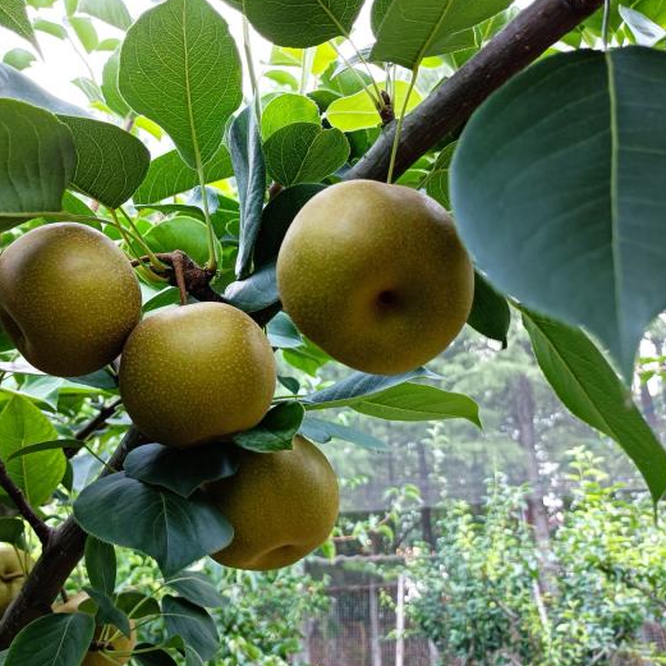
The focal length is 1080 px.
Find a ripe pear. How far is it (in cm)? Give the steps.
Location: (376, 275)
Endpoints: (299, 214), (453, 339)
Size in the image = √((453 − 299)² + (339 − 214)²) = 198 px
Real size ≈ 8.2 cm
Depth = focal length × real size ÷ size in the image = 1080 × 8.2 ÷ 198 = 44.7 cm
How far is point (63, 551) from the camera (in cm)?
62.2
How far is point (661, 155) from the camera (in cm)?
32.8
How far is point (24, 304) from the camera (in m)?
0.50
